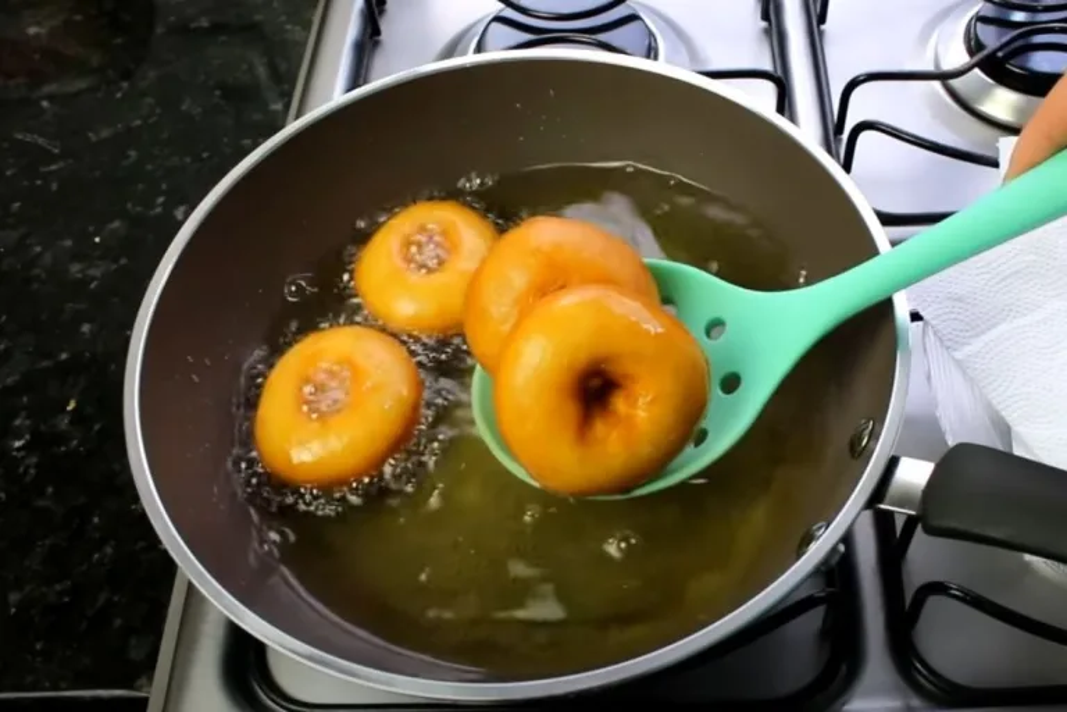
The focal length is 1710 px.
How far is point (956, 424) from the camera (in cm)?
62.9
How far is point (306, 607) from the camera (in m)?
0.629
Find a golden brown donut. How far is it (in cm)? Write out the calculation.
Pixel: (599, 391)
Edges: (505, 441), (693, 338)
Size in the image = sqrt((693 - 505)**2 + (441 - 338)**2) = 214 px
True size ~ 7.5 cm
Distance = focal length * true size / size in the image = 1710 * 7.5 / 214 = 59.9 cm
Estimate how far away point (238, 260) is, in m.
0.703
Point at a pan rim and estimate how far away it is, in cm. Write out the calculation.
Pixel: (545, 683)
Edges: (134, 466), (906, 366)
Size in the image = sqrt((906 - 134)**2 + (466 - 366)**2) = 778 px
True size ~ 25.4 cm
Distance = focal length * true size / size in the image = 1710 * 25.4 / 778 = 55.8 cm
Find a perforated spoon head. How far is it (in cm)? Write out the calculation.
Pixel: (727, 352)
Edges: (496, 458), (791, 327)
Size in the image = sqrt((791 - 496)**2 + (458 - 327)**2) = 323 px
True size ~ 12.2 cm
Distance = focal length * true size / size in the image = 1710 * 12.2 / 323 = 64.6 cm
